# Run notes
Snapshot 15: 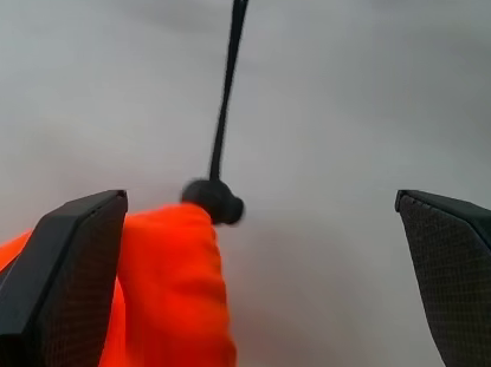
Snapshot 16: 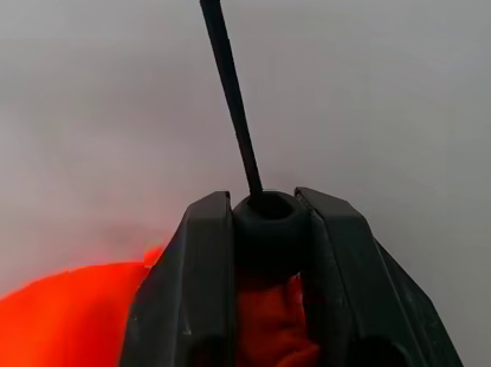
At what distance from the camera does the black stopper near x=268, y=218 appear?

0.087 m.

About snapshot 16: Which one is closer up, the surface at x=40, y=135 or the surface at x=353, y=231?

That's the surface at x=353, y=231.

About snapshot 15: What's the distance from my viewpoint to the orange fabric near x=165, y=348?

That's 0.103 m.

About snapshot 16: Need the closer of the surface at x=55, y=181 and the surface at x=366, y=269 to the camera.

Should be the surface at x=366, y=269.

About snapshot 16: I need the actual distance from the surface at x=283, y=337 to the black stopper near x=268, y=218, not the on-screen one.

Roughly 0.021 m in a straight line.

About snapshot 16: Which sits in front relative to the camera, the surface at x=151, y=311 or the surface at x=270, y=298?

The surface at x=151, y=311, it seems.

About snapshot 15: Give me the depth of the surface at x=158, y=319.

Depth: 0.104 m.

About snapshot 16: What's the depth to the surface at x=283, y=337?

Estimated at 0.078 m.

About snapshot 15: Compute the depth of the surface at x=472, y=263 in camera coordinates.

It's roughly 0.077 m from the lens.

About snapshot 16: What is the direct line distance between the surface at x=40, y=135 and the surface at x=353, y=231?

roughly 0.094 m

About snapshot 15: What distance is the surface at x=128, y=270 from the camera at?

I'd say 0.104 m.

